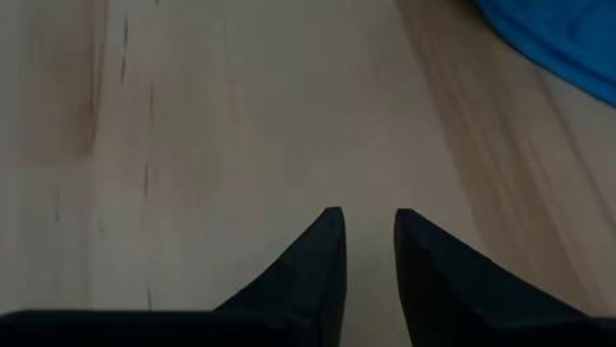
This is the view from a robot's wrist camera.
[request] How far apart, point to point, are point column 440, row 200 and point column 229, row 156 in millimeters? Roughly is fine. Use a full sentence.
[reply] Point column 440, row 200 and point column 229, row 156 are 68 millimeters apart.
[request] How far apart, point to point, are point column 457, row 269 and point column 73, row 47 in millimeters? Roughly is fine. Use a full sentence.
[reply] Point column 457, row 269 and point column 73, row 47 are 136 millimeters apart.
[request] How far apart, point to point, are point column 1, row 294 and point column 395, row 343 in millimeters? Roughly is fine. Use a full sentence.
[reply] Point column 1, row 294 and point column 395, row 343 are 101 millimeters apart.
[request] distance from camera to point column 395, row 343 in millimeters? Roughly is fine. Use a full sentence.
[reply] Looking through the camera, point column 395, row 343 is about 115 millimeters away.
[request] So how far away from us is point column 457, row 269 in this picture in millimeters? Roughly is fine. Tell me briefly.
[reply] The scene depth at point column 457, row 269 is 72 millimeters.
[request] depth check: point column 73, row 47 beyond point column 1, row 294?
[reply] yep
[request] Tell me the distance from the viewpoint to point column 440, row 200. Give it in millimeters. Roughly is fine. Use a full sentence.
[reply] The estimated depth of point column 440, row 200 from the camera is 134 millimeters.
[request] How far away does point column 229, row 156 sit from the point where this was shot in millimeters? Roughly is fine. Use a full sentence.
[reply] The camera is separated from point column 229, row 156 by 131 millimeters.
